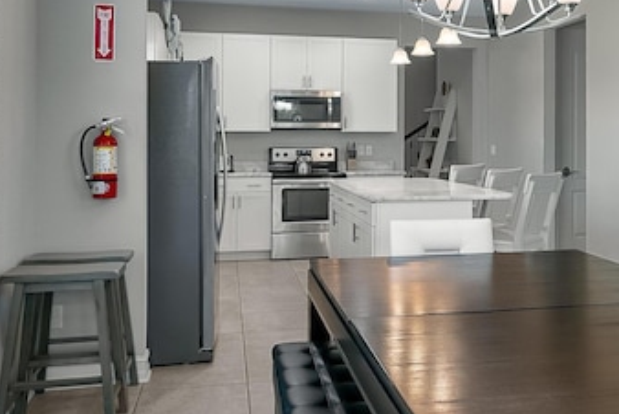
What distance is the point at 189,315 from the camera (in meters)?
3.84

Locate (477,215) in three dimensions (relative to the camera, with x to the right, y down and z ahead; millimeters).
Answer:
(1332, 68, 5420)

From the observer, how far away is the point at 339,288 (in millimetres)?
2207

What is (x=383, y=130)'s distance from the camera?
7471 mm

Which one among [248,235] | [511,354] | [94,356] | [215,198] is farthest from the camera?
[248,235]

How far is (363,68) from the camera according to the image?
7.29 meters

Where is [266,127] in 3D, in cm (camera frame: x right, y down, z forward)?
(-43, -83, 729)

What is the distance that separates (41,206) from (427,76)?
25.1 feet

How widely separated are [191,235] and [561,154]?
4.32 metres

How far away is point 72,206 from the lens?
11.7 ft

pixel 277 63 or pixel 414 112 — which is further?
pixel 414 112

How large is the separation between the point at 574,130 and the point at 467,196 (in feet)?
9.90

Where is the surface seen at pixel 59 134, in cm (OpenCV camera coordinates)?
(-117, -36, 351)

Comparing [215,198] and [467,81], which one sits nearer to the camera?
[215,198]

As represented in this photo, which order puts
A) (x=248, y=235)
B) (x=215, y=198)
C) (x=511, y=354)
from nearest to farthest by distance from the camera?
(x=511, y=354) → (x=215, y=198) → (x=248, y=235)

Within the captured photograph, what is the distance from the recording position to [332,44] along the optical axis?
23.7 feet

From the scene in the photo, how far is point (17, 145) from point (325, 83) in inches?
173

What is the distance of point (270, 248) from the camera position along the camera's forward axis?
708 cm

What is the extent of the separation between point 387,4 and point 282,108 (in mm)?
1538

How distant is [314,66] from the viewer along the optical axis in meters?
7.24

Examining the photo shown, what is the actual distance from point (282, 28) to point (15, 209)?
467 centimetres

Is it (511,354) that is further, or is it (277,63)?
(277,63)

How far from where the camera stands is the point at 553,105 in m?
6.51
